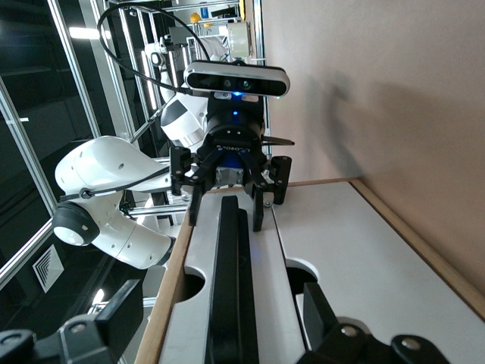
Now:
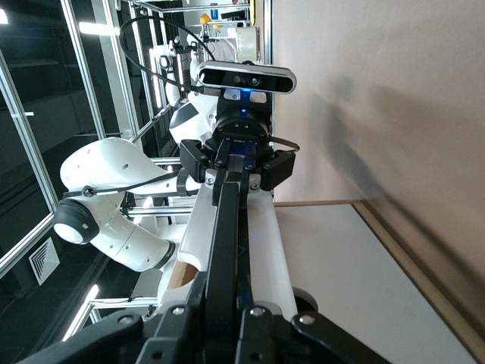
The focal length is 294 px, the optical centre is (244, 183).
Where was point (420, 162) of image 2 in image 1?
[415, 131]
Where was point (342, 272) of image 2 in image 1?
[342, 246]
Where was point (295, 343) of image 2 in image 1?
on the gripper
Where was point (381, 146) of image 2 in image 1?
[376, 121]
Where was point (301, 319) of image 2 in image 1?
on the gripper
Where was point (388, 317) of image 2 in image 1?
[390, 284]
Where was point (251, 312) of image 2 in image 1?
on the gripper
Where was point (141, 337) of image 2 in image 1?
on the gripper
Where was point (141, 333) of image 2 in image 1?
on the gripper
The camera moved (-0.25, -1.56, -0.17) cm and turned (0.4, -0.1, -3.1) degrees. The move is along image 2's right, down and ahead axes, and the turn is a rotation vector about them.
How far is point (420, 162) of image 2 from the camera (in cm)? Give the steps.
Match in image 1: (415, 131)
Lens distortion: small
Corrected for the turn = (415, 131) rotated by (-0.4, 0.1, 3.1) degrees = (418, 142)
Parallax in y = 142 - 162 = -20 px
Pixels from centre = 142 - 183 = -41 px
Depth = (focal length × move down - pixels from centre × move ahead) / parallax = (294 × (-1.56) - (-41) × (-0.17)) / (-20) = (-458.64 - 6.97) / (-20) = -465.61 / (-20) = 23.3 cm
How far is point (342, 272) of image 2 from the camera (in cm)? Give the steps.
Match in image 1: (342, 246)
Lens distortion: small
Corrected for the turn = (342, 246) rotated by (-0.4, 0.1, 3.1) degrees = (339, 253)
Parallax in y = 253 - 272 = -19 px
Pixels from centre = 253 - 183 = 70 px
Depth = (focal length × move down - pixels from centre × move ahead) / parallax = (294 × (-1.56) - 70 × (-0.17)) / (-19) = (-458.64 - (-11.9)) / (-19) = -446.74 / (-19) = 23.5 cm
